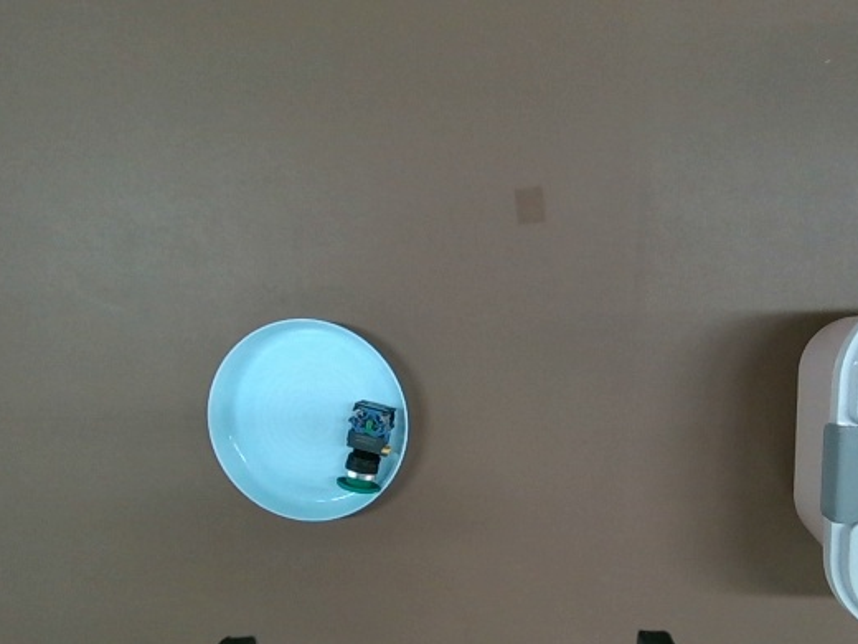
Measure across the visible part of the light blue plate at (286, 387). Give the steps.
Actual size ≈ 18.3 cm
Edges: (307, 319), (307, 519)
Size in the image = 519 − 319 = 200 px
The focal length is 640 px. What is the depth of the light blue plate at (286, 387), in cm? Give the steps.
Depth = focal length × actual size ÷ size in the image = 640 × 18.3 ÷ 200 = 58.6 cm
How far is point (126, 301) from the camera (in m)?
0.59
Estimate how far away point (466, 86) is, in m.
0.54
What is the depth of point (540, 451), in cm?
57.8
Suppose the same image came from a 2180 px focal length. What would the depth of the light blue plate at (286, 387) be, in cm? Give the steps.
Depth = focal length × actual size ÷ size in the image = 2180 × 18.3 ÷ 200 = 199.5 cm
